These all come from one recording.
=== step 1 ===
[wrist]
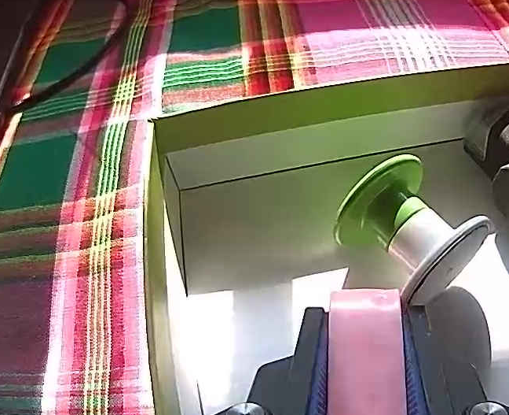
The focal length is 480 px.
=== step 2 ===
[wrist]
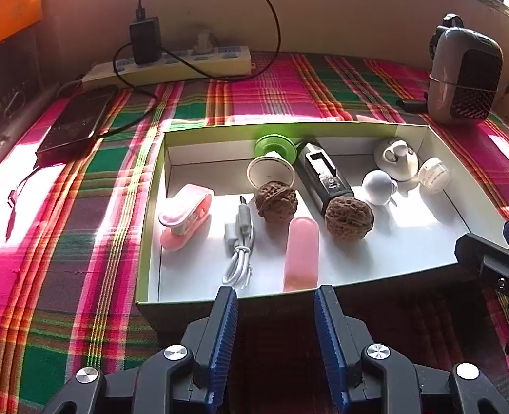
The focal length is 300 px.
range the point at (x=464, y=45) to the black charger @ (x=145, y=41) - 0.42 m.
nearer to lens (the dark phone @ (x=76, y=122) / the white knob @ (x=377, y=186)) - The white knob.
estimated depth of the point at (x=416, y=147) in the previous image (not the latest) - 0.17 m.
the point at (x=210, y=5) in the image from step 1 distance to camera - 0.25 m.
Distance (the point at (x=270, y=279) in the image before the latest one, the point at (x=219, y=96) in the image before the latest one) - 0.09 m.
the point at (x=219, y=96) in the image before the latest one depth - 0.20 m.
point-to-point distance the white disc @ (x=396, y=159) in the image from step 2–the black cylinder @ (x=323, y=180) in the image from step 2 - 0.08 m.
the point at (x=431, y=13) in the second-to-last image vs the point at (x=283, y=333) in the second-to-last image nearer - The point at (x=283, y=333) in the second-to-last image.
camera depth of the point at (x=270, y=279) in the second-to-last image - 0.15 m.
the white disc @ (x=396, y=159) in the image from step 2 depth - 0.23 m.
